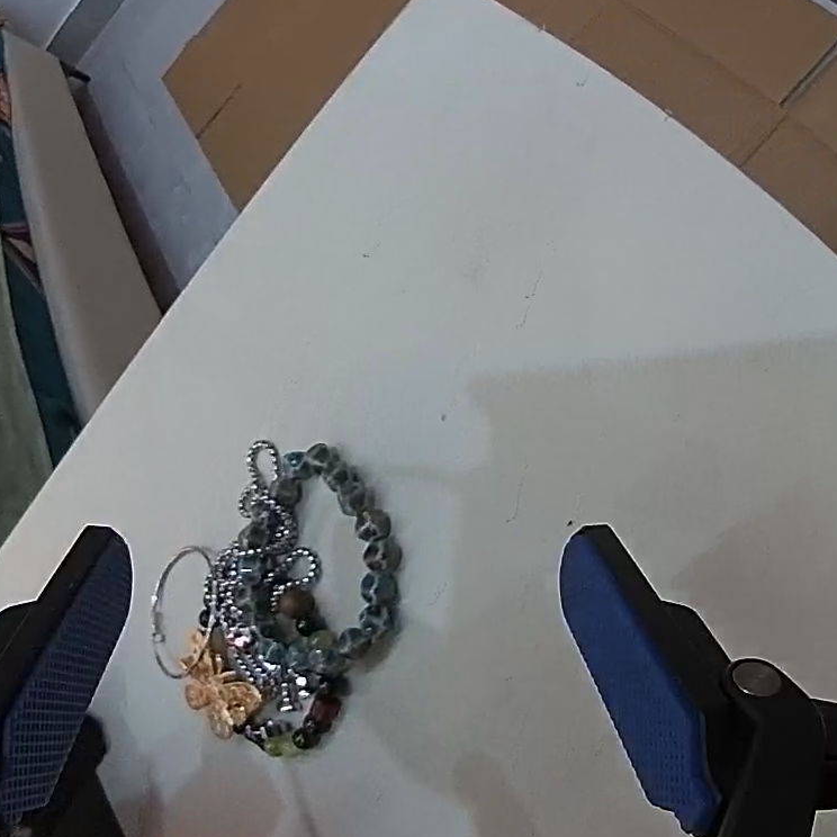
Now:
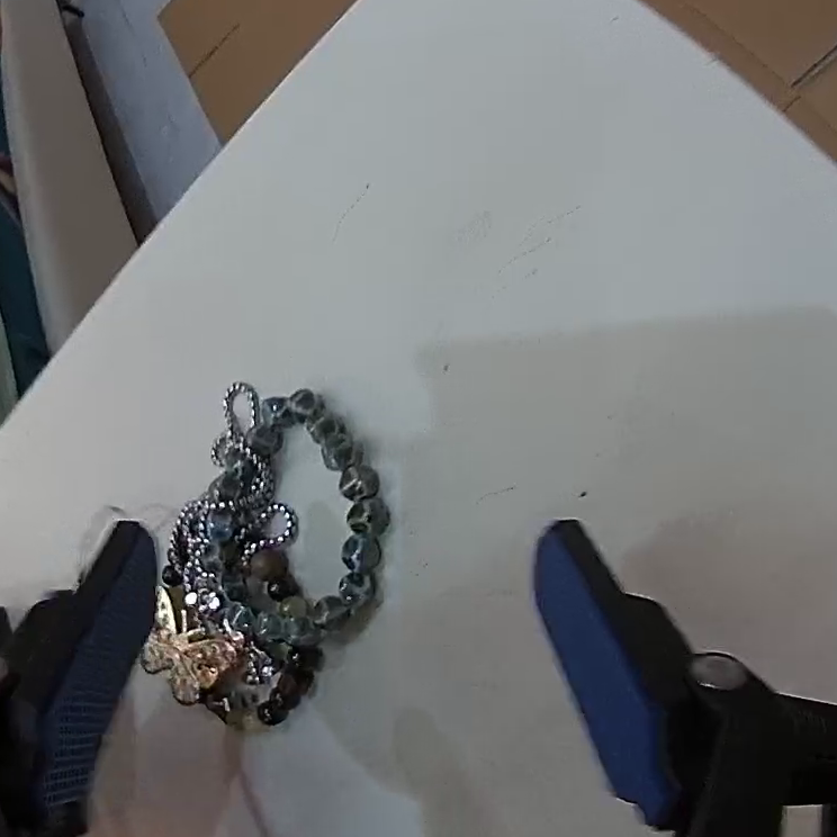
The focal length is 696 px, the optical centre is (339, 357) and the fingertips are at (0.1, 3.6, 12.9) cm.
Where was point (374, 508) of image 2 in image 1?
[387, 547]
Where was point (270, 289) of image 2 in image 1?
[286, 350]
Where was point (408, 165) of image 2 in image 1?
[406, 229]
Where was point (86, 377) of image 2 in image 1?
[119, 439]
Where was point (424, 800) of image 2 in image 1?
[451, 811]
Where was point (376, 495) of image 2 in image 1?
[388, 535]
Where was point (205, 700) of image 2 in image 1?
[243, 731]
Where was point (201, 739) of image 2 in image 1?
[242, 768]
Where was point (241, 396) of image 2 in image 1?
[263, 452]
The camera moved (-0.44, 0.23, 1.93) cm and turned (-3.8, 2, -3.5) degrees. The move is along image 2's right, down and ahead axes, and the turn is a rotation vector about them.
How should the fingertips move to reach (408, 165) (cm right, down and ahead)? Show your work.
In image 1: (406, 229)
Lens distortion: too large to triangulate
Depth by eye: about 19.5 cm
Right of the camera = (x - centre x) * depth / focal length = (408 - 339) * 19.5 / 696 = 1.9 cm
Down from the camera = (y - centre y) * depth / focal length = (165 - 357) * 19.5 / 696 = -5.4 cm
From the fingertips = (right, down, depth) - fingertips = (1.9, -5.4, 19.5) - (0.1, 3.6, 12.9) = (1.8, -9.0, 6.6) cm
Between the fingers? no
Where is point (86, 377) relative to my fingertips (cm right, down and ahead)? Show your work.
In image 1: (119, 439)
Lens distortion: small
With the camera's turn undone = (119, 439) rotated by (3.8, -2, 3.5) degrees = (90, 379)
Parallax in x = 90 - 86 = 4 px, too small to triangulate
Depth by eye: about 27.4 cm
Right of the camera: about -10.5 cm
Down from the camera: about 0.8 cm
From the fingertips = (right, down, depth) - fingertips = (-10.5, 0.8, 27.4) - (0.1, 3.6, 12.9) = (-10.6, -2.8, 14.5) cm
Between the fingers? no
